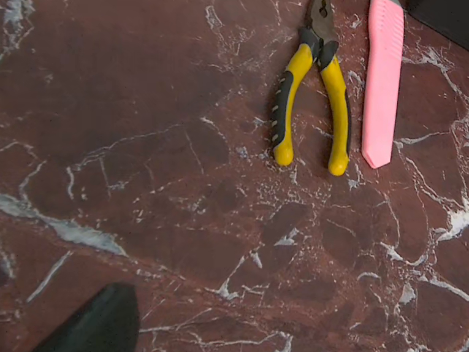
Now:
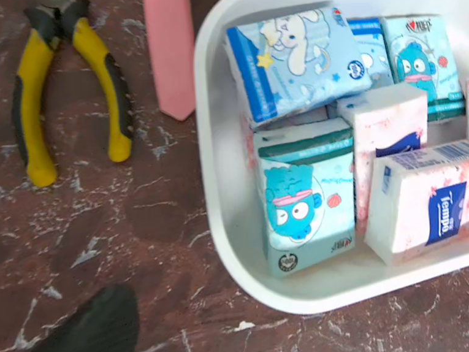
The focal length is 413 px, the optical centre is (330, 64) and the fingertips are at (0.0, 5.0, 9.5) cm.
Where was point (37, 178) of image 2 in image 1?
[284, 156]
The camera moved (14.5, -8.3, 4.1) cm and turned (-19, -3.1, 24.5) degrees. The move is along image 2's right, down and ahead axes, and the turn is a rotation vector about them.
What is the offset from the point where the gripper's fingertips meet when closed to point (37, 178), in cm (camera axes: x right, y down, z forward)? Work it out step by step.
Same point in image 1: (284, 156)
Lens distortion: small
With the camera's turn undone = (284, 156) rotated by (19, 3.1, -24.5) degrees = (319, 27)
Parallax in x = 319 - 37 = 282 px
Pixels from centre = 319 - 330 = -11 px
Depth = (focal length · move right - pixels from centre · move ahead) / parallax = (413 · 14.5 - (-11) · 4.1) / 282 = (5988.5 - (-45.1)) / 282 = 6033.6 / 282 = 21.4 cm
Right of the camera ≈ -15.3 cm
Down from the camera ≈ 5.5 cm
Offset = (right, down, depth) - fingertips = (-15.3, 5.5, 21.4) - (0.0, 5.0, 9.5) = (-15.3, 0.5, 11.9) cm
Between the fingers? no
